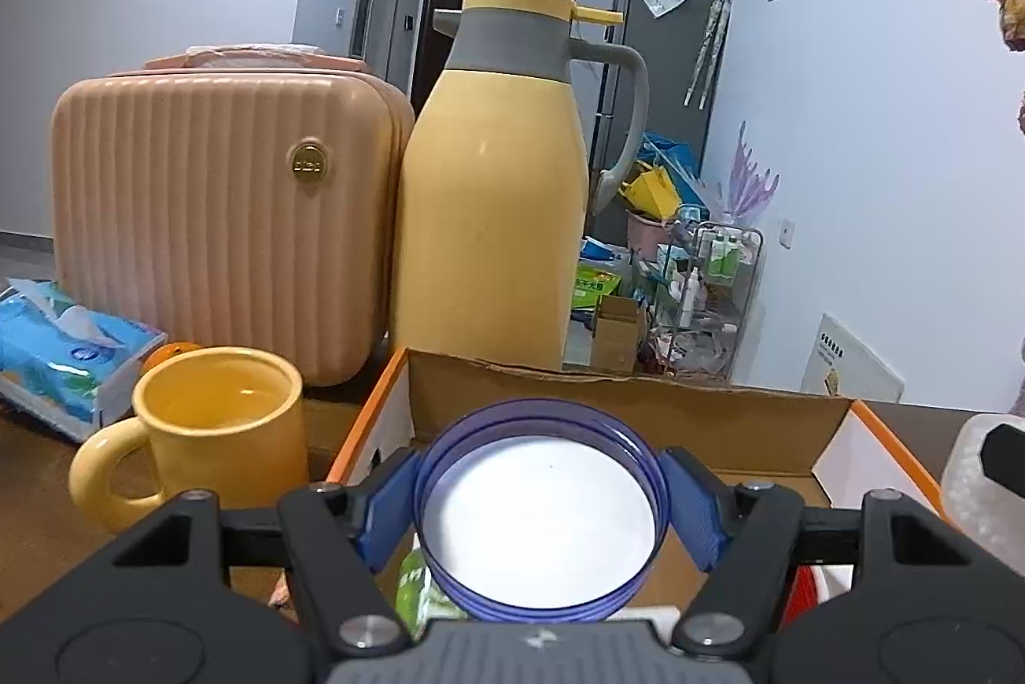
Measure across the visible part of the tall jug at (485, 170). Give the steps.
True size ≈ 15.1 cm
Endpoints: (405, 153), (611, 198)
Size in the image = √((611 − 405)² + (198 − 153)²) = 211 px
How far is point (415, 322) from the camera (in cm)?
40.8
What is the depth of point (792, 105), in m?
1.775
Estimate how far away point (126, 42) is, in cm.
216.0
